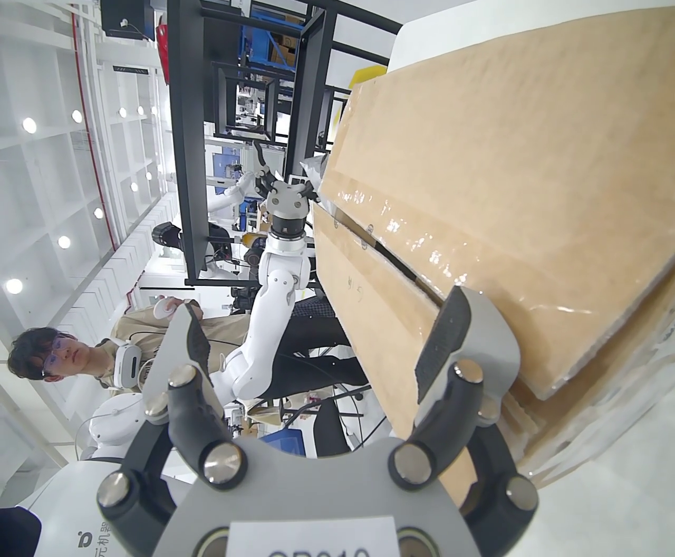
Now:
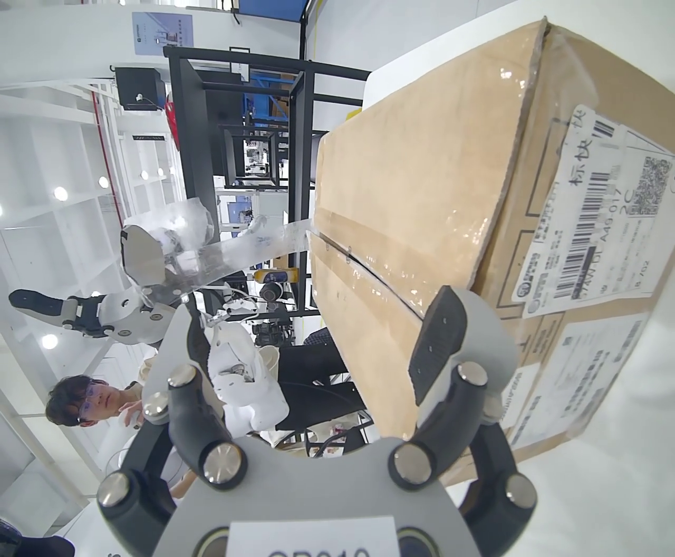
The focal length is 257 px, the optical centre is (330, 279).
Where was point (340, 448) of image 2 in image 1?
[313, 415]
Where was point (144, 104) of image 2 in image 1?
[128, 31]
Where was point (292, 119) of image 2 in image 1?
[301, 67]
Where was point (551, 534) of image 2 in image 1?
[547, 544]
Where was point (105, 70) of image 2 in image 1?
out of view
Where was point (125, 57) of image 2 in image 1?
out of view
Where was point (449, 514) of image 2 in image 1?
on the gripper
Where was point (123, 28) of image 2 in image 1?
out of view
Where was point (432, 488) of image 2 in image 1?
on the gripper
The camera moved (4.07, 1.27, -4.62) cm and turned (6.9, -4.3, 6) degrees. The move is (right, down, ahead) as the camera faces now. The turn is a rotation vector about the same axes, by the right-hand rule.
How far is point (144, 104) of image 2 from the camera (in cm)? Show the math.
Same point in image 1: (128, 31)
Lens distortion: too large to triangulate
Depth ≈ 304.4 cm
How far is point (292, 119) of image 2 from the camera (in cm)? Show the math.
Same point in image 1: (301, 67)
Lens distortion: too large to triangulate
Depth ≈ 94.6 cm
